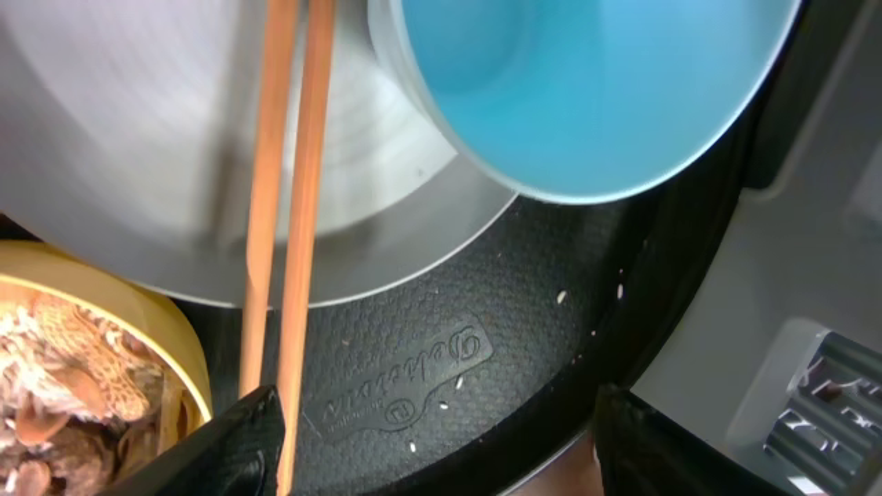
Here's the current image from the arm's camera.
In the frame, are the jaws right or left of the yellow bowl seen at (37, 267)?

right

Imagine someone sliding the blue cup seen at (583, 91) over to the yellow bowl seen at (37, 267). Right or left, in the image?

left

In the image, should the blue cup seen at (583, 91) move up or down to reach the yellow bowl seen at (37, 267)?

down

